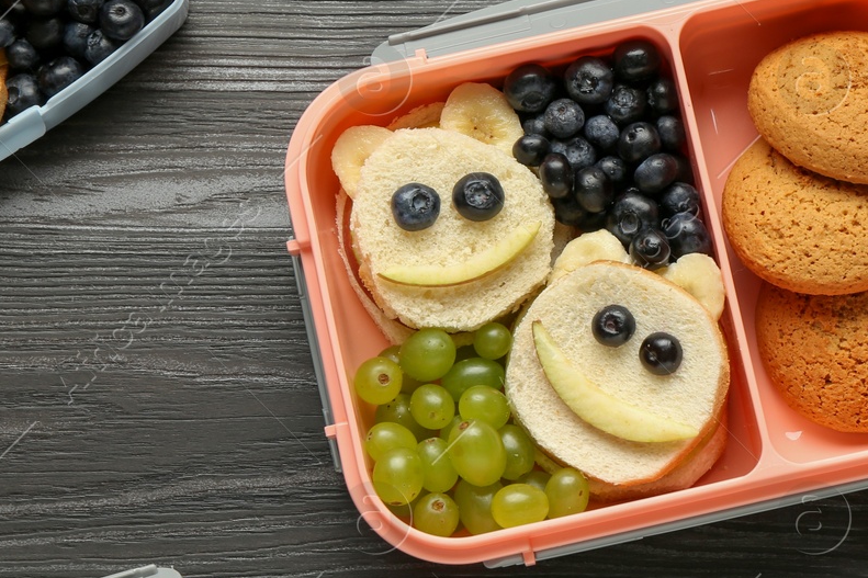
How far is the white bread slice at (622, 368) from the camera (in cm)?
87.7
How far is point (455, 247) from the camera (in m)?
0.881
